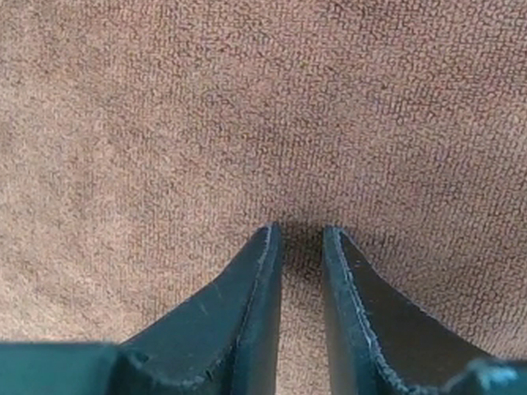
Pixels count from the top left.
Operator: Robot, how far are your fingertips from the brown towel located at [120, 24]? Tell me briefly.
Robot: Around 6.6 cm, I'd say.
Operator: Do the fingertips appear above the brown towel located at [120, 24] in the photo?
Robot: No.
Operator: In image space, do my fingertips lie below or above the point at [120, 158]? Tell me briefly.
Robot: In the image, the fingertips are below the point at [120, 158].
